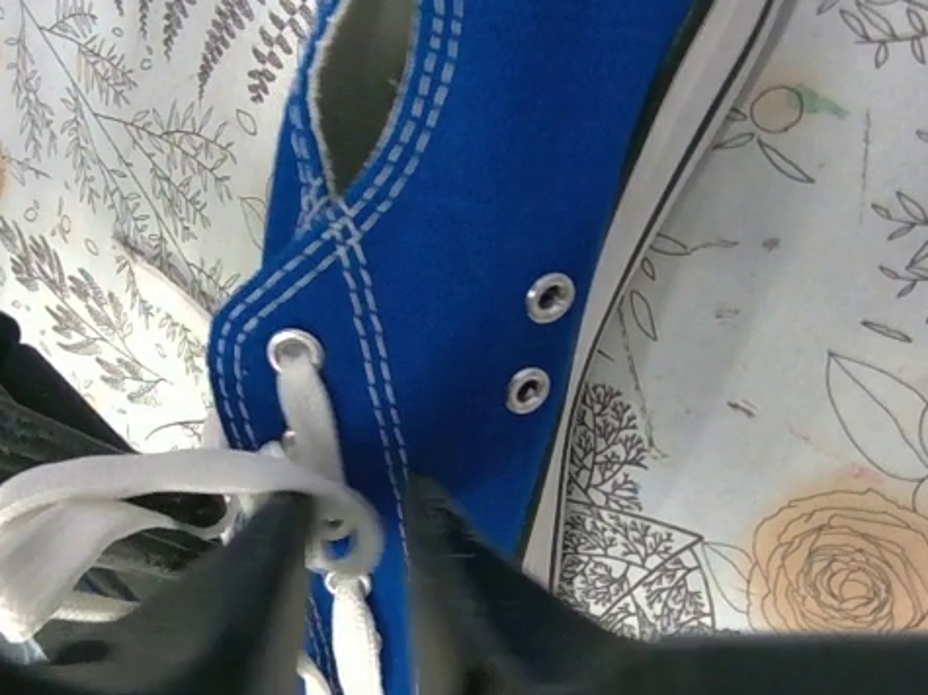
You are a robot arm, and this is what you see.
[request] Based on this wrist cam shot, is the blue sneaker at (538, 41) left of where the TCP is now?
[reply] No
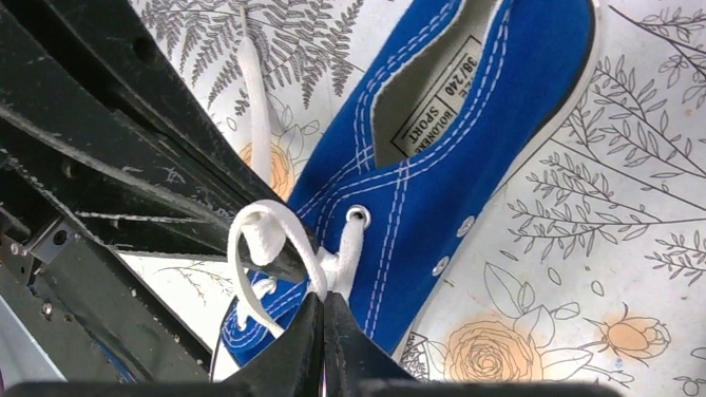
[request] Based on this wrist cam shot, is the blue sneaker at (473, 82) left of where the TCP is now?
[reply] No
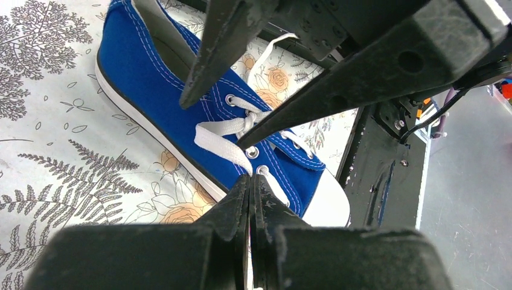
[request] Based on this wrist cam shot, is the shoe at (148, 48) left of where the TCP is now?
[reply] Yes
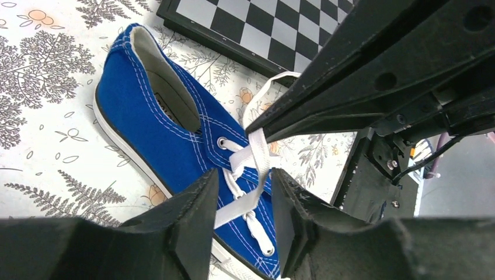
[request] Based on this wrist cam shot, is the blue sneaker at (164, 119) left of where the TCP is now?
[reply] Yes
